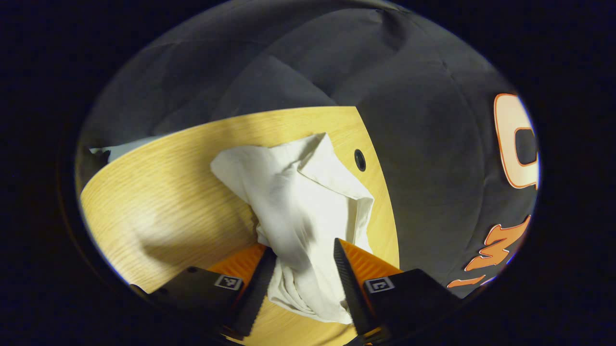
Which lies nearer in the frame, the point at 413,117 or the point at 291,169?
the point at 291,169

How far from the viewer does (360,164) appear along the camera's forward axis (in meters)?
0.37

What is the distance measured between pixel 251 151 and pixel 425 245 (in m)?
0.66

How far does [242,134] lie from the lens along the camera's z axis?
0.16 metres

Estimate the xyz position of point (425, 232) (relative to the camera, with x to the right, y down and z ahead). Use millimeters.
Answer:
(429, 236, 406)

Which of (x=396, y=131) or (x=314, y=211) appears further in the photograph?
(x=396, y=131)

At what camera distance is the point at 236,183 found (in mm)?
135

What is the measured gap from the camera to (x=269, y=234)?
0.12m

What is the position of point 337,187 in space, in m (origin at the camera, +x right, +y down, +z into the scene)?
(0.044, 0.020, 0.233)

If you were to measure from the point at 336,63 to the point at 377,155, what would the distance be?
0.35 m

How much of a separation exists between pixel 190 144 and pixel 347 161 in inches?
11.44

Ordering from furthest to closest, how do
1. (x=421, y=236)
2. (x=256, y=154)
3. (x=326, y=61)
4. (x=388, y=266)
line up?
(x=421, y=236)
(x=326, y=61)
(x=256, y=154)
(x=388, y=266)

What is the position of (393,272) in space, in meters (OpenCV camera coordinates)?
(0.057, 0.073, 0.072)

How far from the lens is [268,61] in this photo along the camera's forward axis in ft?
0.98

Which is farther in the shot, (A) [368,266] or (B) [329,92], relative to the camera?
(B) [329,92]

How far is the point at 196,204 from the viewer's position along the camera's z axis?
0.11 meters

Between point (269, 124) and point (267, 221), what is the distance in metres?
0.14

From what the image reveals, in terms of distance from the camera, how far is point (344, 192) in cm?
24.2

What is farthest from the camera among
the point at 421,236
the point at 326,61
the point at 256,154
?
the point at 421,236

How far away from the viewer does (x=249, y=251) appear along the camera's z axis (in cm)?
10.7

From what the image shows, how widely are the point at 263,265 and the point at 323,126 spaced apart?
10.74 inches

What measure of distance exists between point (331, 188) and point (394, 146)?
0.32m

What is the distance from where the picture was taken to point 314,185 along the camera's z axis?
0.20 meters
